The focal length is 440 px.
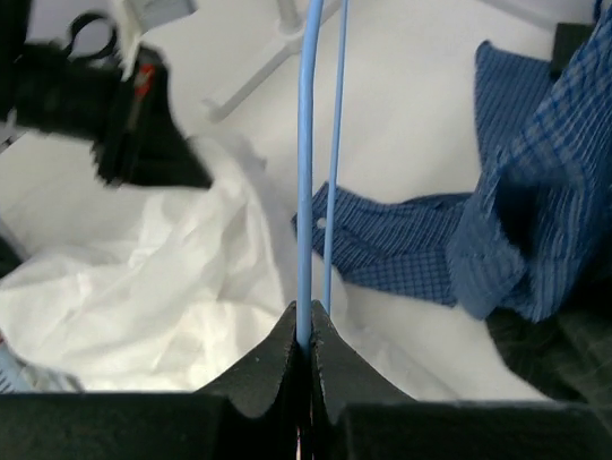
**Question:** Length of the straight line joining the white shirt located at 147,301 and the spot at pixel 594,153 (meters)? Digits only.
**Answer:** 0.382

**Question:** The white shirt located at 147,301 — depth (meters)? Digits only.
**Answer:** 0.430

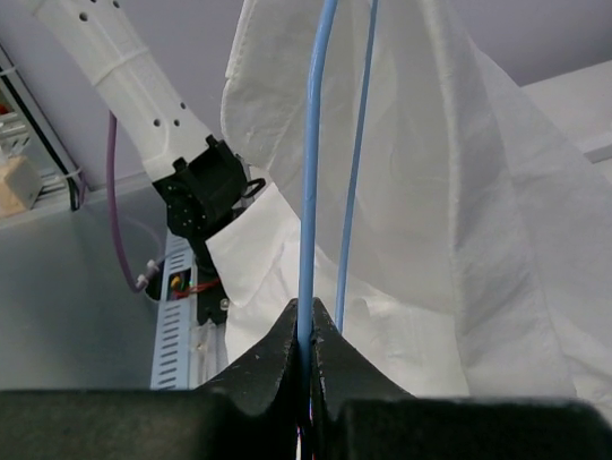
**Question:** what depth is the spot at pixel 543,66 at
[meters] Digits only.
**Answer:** 0.795

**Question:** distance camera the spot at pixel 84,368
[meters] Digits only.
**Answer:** 0.462

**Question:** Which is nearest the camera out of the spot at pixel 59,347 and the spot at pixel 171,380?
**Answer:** spot at pixel 171,380

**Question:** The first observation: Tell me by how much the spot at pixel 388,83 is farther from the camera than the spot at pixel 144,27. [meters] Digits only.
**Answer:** 0.327

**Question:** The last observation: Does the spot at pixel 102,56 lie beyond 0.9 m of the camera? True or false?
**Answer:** False.

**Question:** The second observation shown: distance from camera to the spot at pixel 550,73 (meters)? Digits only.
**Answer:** 0.805

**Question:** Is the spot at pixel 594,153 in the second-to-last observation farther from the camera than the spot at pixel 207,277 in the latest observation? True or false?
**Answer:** False.

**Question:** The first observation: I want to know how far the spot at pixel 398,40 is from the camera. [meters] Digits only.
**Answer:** 0.647

